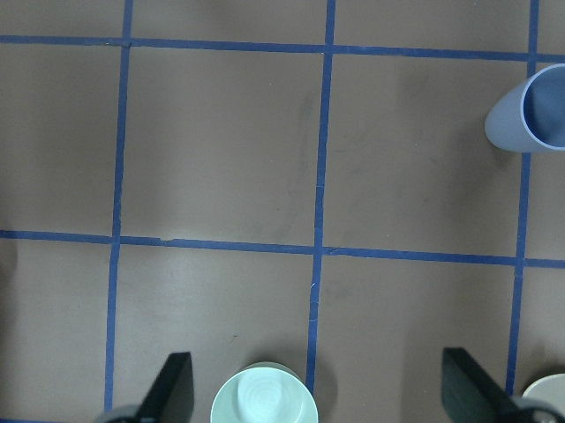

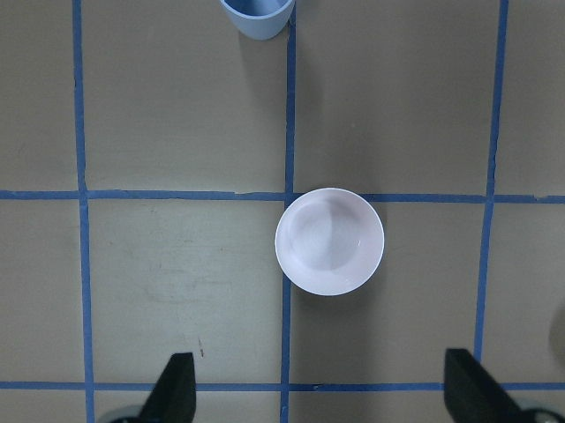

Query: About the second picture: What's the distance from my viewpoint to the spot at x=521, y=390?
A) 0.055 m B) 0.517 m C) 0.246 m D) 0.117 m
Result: B
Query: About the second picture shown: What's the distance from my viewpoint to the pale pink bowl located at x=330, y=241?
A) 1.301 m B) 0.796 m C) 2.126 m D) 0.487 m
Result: D
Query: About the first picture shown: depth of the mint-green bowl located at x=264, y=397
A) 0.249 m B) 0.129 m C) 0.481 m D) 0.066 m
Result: C
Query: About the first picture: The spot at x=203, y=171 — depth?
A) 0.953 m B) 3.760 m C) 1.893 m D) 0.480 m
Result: D
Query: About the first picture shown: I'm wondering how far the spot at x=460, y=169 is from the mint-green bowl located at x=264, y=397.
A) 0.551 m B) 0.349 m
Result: B
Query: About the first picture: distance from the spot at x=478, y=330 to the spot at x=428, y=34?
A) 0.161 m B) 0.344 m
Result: B
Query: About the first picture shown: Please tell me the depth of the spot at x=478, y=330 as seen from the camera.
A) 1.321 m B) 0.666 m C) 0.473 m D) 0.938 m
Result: C
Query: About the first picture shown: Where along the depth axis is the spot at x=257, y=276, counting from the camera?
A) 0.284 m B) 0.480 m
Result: B
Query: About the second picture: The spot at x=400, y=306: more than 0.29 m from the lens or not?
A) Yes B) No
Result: A
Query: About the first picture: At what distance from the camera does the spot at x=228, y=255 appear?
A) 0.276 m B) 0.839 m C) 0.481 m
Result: C
